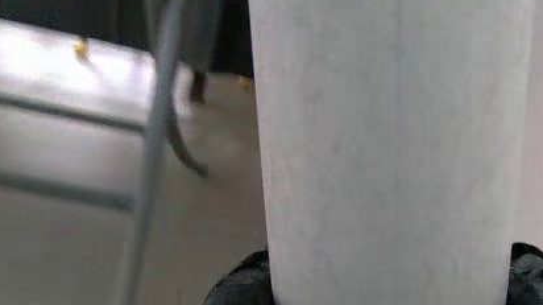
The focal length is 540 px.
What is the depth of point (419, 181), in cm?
6.2
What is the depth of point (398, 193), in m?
0.062
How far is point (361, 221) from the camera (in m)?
0.064
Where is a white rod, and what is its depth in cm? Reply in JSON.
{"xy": [392, 9], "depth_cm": 5.7}
